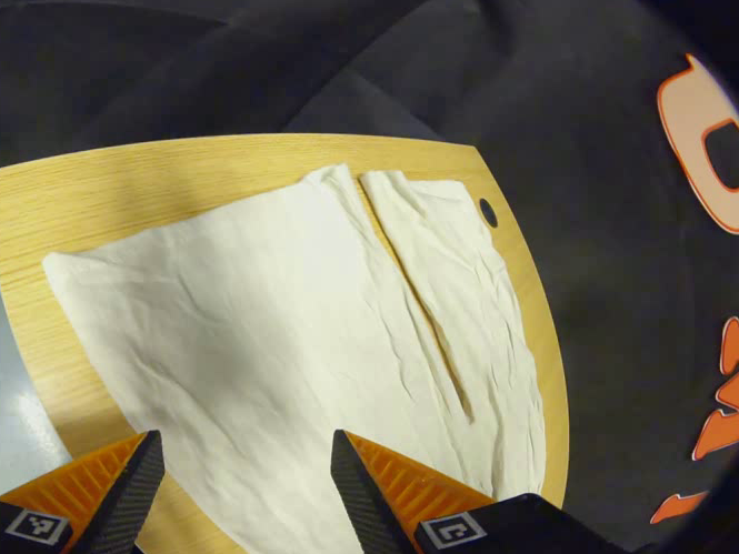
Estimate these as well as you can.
Need to know how much deeper pixel x=323, y=325 is than pixel x=128, y=534. I need it in meters. Digits only.
0.196

From the camera, how far is pixel x=371, y=483? I need it in meters. Digits only.
0.103

Tell me which of pixel x=158, y=38 and pixel x=236, y=259 is more distant from the lens.
pixel x=158, y=38

Give the depth of pixel x=506, y=279 relative to the camera. I need it in meters. Digits only.
0.504

Say the depth of pixel x=148, y=390. I need it in meters. Digits only.
0.156

